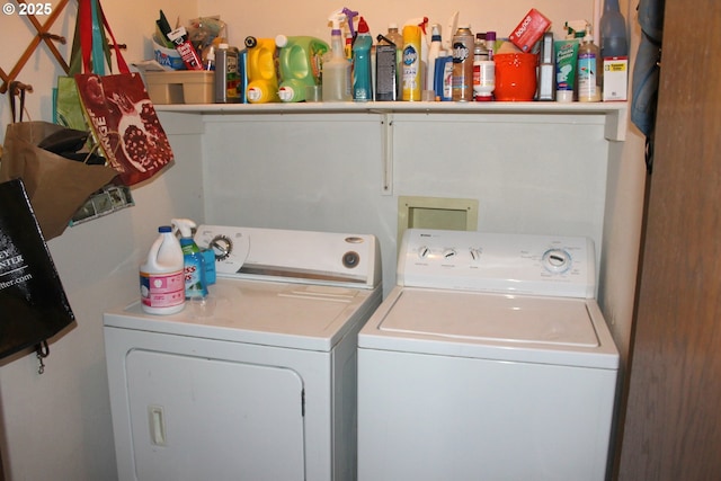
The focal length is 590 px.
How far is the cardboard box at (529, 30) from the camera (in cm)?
189.4
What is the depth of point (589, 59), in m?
1.787
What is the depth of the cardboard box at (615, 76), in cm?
173.8
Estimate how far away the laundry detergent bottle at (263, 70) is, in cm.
208.0
